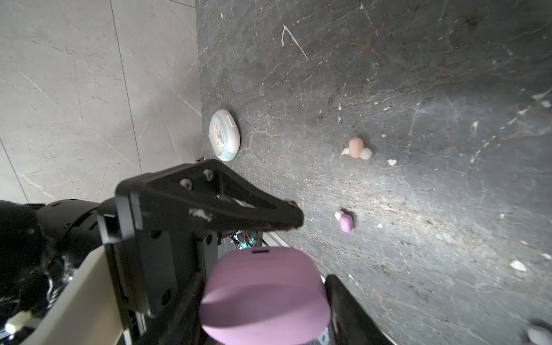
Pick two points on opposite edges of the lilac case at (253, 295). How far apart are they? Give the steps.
True size ≈ 5.3 cm
Edges: (202, 295), (327, 295)
Size in pixels = 327 − 202 = 125 px
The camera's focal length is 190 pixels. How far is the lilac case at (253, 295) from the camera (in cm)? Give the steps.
Distance = focal length × true size ÷ size in pixels = 190 × 5.3 ÷ 125 = 8.1 cm
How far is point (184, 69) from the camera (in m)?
0.601
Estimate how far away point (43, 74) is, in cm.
43.4
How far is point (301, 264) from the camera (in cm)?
8.9
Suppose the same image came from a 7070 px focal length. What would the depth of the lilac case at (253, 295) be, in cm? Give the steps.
Distance = focal length × true size ÷ size in pixels = 7070 × 5.3 ÷ 125 = 299.8 cm
